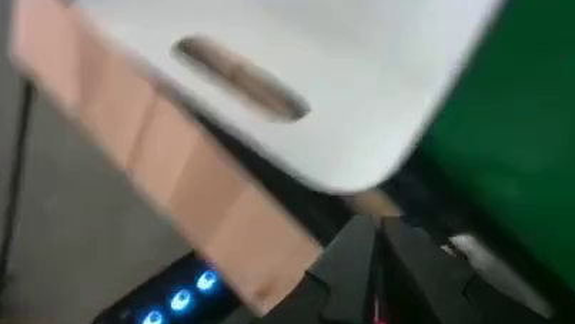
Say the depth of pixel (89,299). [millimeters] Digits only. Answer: 2667
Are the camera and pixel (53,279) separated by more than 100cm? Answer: yep
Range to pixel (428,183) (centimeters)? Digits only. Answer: 19.6
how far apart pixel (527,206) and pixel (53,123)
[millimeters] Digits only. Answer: 2253
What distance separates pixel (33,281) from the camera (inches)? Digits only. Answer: 120.7
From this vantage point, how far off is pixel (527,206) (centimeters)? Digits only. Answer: 18.6
